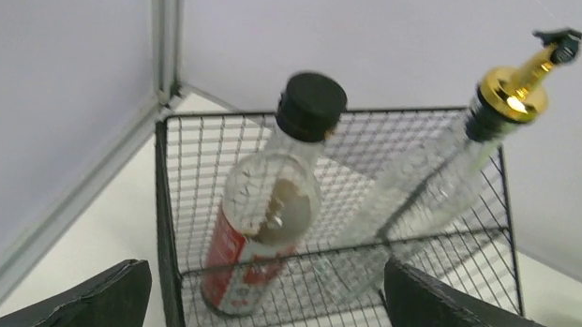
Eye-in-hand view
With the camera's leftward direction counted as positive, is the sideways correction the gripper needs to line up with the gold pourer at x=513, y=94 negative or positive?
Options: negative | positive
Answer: negative
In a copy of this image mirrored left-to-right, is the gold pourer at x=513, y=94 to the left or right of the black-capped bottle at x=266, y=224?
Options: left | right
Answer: left
